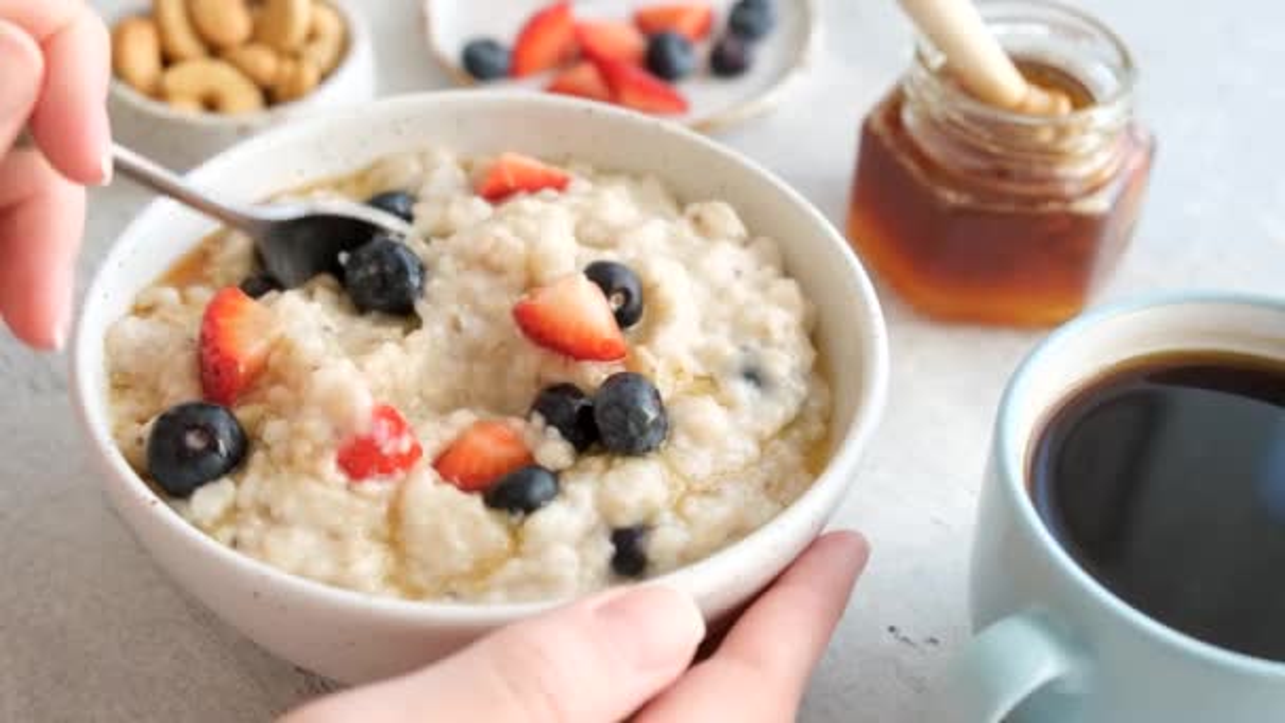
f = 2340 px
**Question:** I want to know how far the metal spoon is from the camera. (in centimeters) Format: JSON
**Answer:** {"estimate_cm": 44.5}

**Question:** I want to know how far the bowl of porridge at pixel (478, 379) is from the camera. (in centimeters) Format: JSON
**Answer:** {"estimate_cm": 42.7}

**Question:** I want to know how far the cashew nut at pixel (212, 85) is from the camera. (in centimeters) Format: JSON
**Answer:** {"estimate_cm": 54.4}

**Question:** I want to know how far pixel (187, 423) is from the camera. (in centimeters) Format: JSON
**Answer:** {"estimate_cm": 40.2}

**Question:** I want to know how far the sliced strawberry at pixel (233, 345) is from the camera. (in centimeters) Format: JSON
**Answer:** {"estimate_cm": 41.9}

